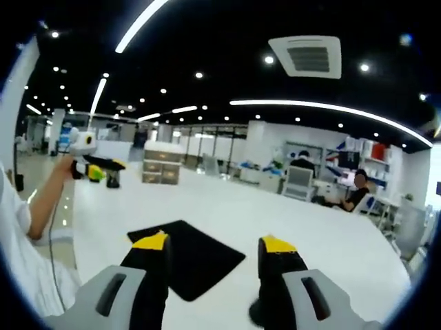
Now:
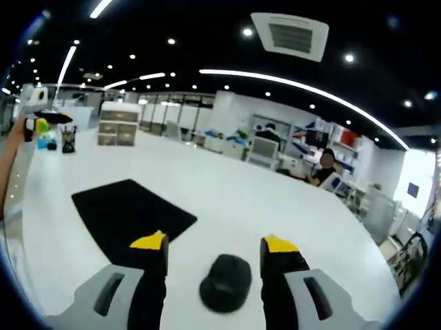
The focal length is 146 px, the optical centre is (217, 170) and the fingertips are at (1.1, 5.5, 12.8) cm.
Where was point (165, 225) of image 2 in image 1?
[217, 262]
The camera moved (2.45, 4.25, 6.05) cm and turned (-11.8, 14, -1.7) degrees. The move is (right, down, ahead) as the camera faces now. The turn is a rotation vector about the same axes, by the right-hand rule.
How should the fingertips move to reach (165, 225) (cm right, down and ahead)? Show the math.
In image 1: (217, 262)
Lens distortion: too large to triangulate
Estimated depth ≈ 25.6 cm
Right of the camera ≈ -9.9 cm
Down from the camera ≈ 10.6 cm
From the fingertips = (right, down, depth) - fingertips = (-9.9, 10.6, 25.6) - (1.1, 5.5, 12.8) = (-11.0, 5.1, 12.8) cm
Between the fingers? no
